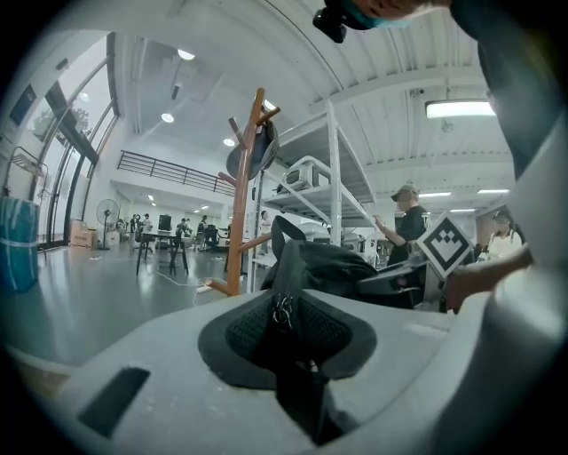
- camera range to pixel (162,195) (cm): 398
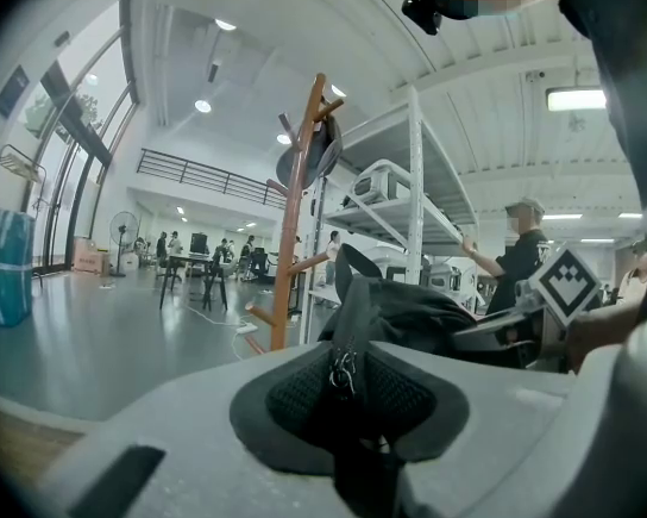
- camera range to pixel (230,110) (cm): 376
